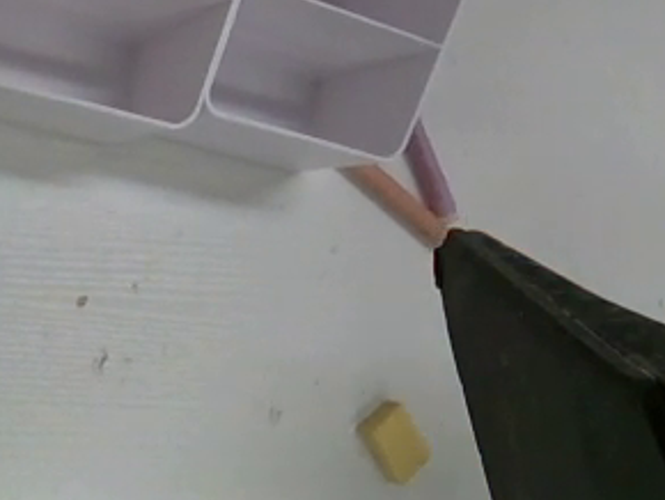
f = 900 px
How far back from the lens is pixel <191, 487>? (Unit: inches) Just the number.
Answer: 15.9
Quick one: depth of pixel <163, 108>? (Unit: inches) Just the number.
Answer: 13.5
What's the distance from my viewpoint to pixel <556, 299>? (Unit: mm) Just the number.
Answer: 114
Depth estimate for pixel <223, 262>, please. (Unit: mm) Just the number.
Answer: 412
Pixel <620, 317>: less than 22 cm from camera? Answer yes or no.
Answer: Yes.
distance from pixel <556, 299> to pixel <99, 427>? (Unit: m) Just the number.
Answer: 0.301
